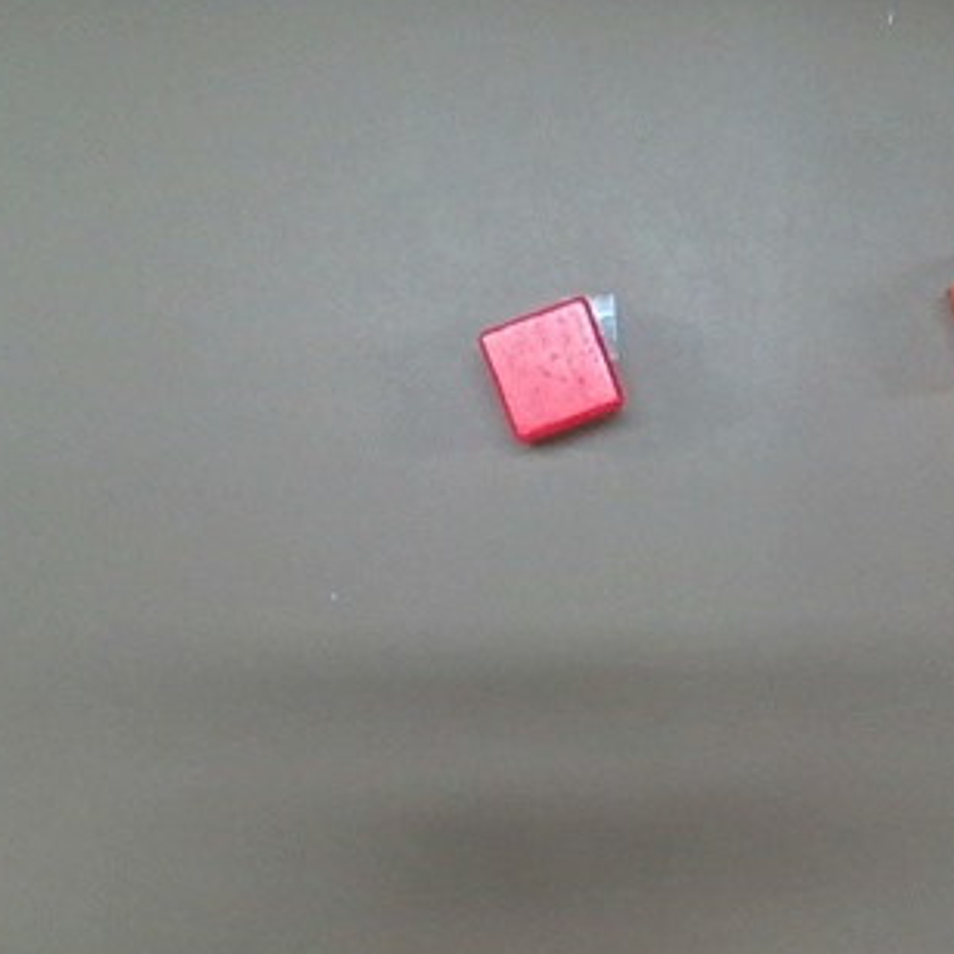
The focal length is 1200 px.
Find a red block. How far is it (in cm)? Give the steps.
Position in the image: (552, 367)
Edge pixels: (531, 313), (573, 426)
Apparent size = √((573 - 531)² + (426 - 313)²) = 121 px
Real size ≈ 5.1 cm
Depth = focal length · real size / apparent size = 1200 · 5.1 / 121 = 50.6 cm
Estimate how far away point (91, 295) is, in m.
0.548
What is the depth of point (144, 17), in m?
0.534
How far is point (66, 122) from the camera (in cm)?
53.9
